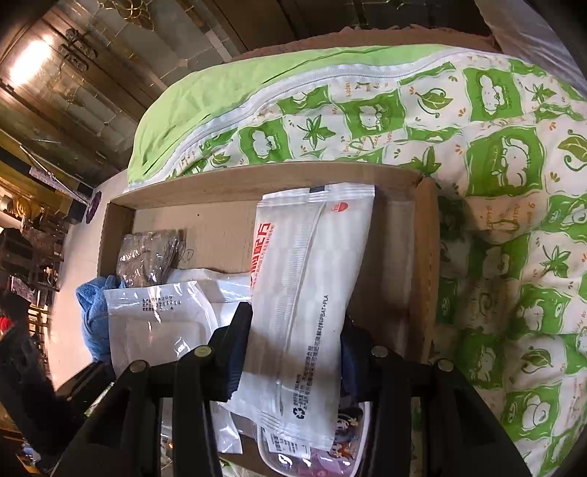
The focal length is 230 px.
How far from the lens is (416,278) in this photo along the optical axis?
0.348 ft

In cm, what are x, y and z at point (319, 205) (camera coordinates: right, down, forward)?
(1.4, -1.7, 11.9)

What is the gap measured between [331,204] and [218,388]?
98 millimetres

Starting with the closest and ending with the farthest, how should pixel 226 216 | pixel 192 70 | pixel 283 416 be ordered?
pixel 283 416
pixel 226 216
pixel 192 70

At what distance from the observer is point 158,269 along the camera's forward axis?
17.1 cm

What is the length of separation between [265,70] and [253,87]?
0.070 ft

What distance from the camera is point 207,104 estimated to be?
0.19 metres

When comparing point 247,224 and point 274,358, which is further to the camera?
point 247,224

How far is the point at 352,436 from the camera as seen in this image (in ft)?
0.28

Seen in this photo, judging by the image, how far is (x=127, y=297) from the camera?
0.503 feet

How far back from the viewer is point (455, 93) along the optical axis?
3.76 inches

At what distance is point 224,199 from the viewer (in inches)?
6.58

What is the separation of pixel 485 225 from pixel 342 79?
128mm

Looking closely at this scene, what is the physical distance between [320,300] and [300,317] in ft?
0.04

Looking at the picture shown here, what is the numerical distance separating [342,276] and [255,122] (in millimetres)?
151

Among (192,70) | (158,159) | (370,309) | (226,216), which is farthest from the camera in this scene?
(192,70)

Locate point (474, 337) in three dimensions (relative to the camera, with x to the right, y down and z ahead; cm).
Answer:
(11.2, 5.9, 9.8)

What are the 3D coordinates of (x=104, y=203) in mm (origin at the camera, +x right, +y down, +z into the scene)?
(-1354, -270, 1215)

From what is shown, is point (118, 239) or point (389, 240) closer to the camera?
point (389, 240)

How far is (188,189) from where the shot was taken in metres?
0.16

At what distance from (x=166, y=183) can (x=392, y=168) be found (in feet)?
0.50

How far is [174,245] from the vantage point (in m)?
0.18

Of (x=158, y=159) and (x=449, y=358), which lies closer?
(x=449, y=358)
